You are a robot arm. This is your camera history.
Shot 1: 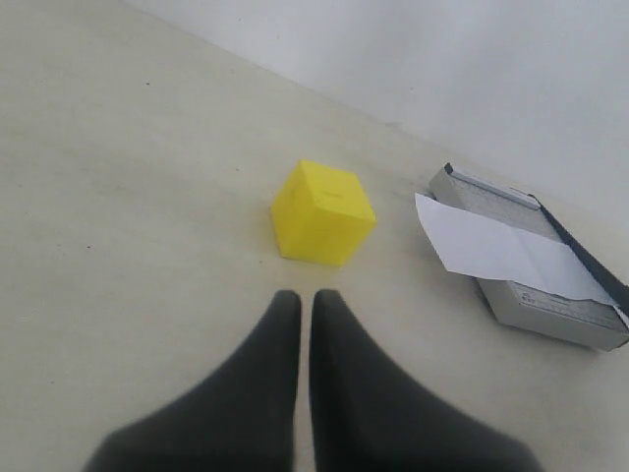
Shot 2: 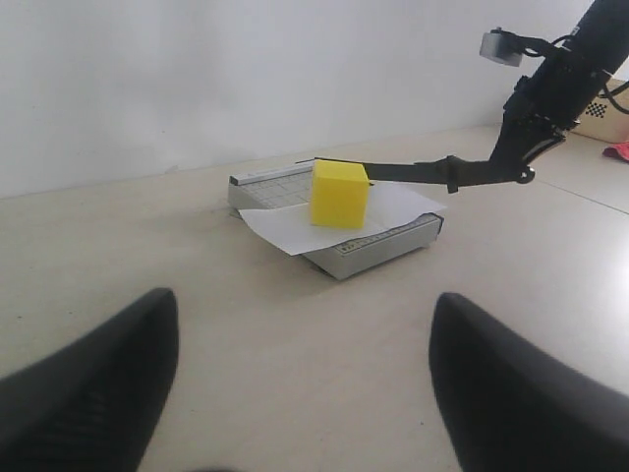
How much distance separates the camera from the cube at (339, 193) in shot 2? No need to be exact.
About 54 centimetres
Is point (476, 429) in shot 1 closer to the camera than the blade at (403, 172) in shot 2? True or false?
True
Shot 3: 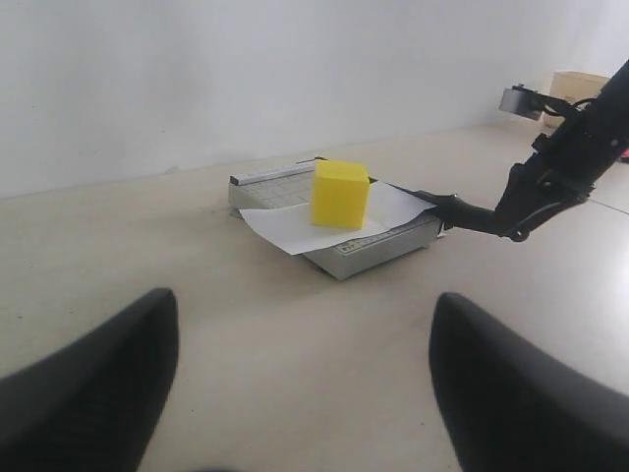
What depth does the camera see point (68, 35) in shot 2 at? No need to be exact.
About 57 centimetres
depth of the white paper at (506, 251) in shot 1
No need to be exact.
About 53 centimetres
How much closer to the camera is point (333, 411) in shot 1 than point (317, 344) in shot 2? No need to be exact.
35 centimetres
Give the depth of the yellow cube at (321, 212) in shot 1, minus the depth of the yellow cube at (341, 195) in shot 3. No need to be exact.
-17 centimetres
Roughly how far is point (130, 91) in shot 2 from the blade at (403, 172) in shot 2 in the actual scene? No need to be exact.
About 38 centimetres
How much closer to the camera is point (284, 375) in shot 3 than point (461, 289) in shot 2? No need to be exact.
14 centimetres
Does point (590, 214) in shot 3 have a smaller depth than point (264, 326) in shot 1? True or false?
False
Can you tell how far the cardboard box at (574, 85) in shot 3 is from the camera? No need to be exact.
About 130 centimetres
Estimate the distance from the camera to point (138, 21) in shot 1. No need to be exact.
About 57 centimetres
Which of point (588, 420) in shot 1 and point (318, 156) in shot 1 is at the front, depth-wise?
Point (588, 420) in shot 1
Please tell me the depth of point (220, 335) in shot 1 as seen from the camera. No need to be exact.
About 31 centimetres
